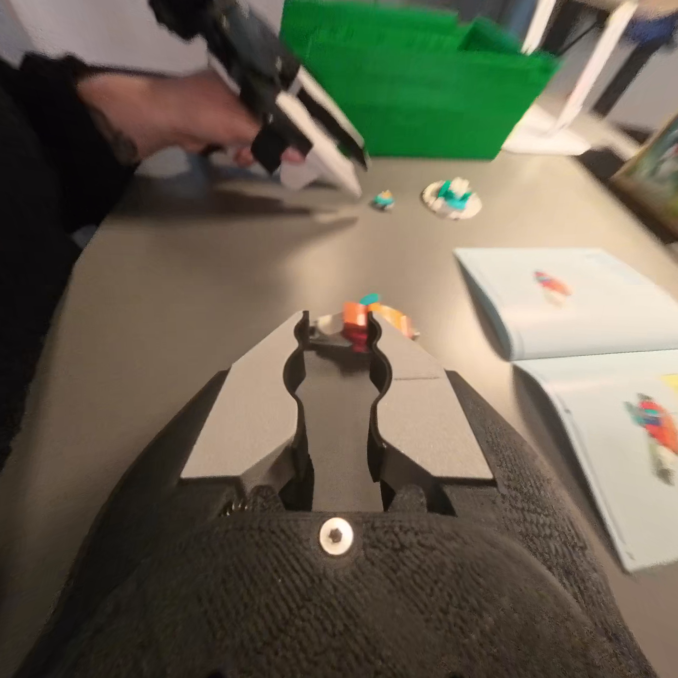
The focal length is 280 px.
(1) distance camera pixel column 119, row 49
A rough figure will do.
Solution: 200 cm
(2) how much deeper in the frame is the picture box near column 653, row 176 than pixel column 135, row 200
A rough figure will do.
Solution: 11 cm
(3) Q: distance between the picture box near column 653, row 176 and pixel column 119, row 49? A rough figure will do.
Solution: 313 cm
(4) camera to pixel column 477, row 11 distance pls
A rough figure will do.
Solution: 203 cm
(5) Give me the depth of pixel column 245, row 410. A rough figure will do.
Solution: 8 cm
